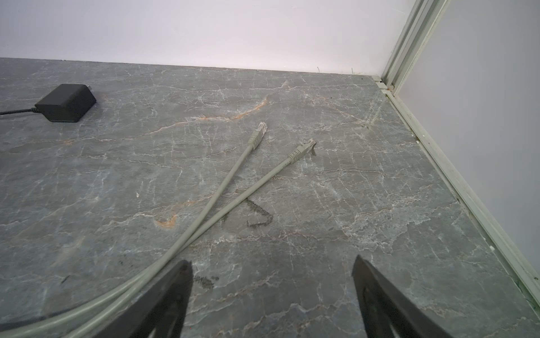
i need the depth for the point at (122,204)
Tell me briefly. The point at (122,204) sits about 7.4 inches away.
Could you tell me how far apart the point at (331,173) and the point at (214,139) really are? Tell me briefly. Just about 6.1 inches.
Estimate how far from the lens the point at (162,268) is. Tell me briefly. I'd say 6.1 inches.
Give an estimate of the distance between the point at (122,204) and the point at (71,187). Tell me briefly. Straight line: 2.5 inches.
